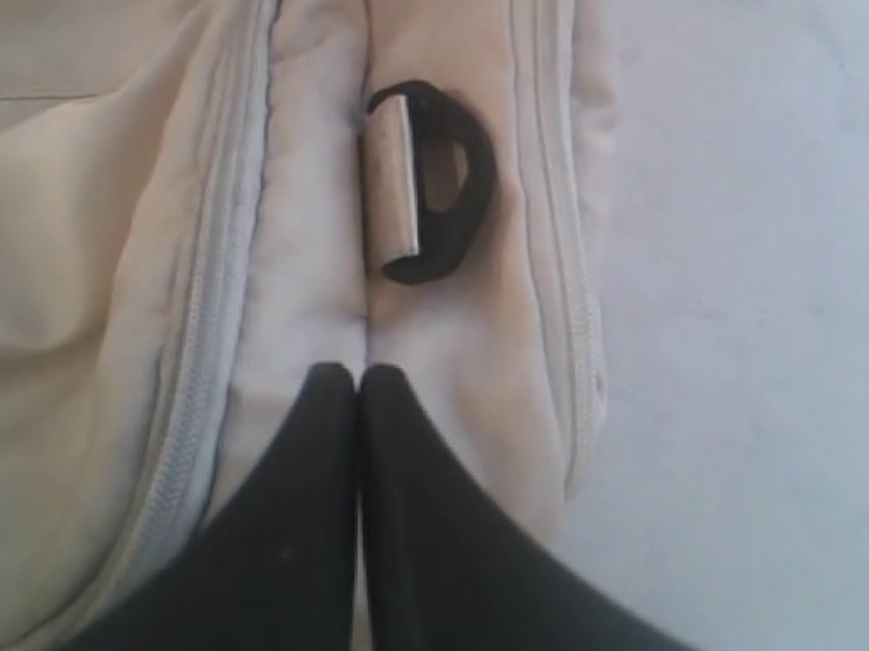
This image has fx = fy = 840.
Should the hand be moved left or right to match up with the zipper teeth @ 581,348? Looks like right.
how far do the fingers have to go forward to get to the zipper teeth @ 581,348 Roughly 54 millimeters ahead of the tips.
